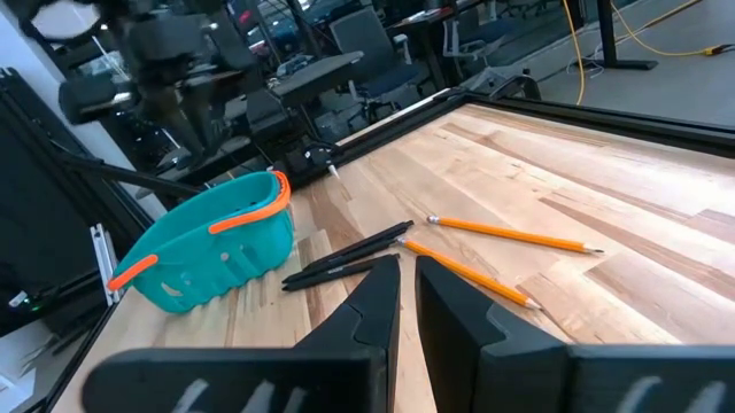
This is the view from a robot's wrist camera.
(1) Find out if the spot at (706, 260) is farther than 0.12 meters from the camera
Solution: Yes.
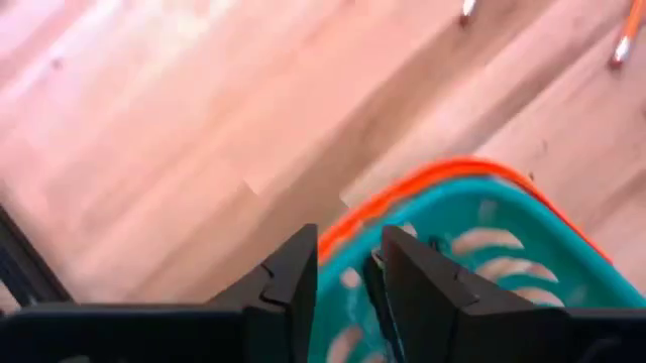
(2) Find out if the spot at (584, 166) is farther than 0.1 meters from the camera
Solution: Yes.
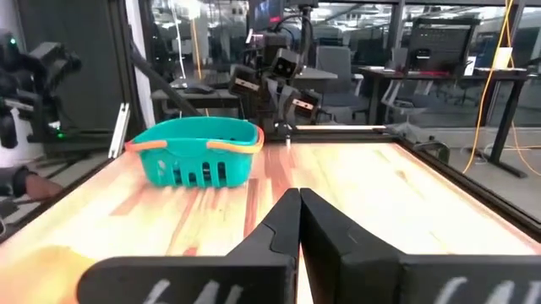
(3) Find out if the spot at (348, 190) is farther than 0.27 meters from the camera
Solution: Yes.
